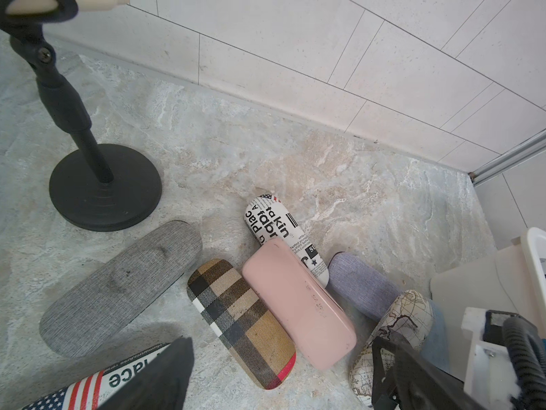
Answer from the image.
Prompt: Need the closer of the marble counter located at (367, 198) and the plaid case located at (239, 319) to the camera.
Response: the plaid case

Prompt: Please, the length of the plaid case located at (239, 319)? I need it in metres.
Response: around 0.156 m

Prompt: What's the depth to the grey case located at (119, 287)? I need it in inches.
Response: around 9.1 in

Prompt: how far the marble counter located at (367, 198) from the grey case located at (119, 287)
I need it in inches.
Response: around 16.0 in

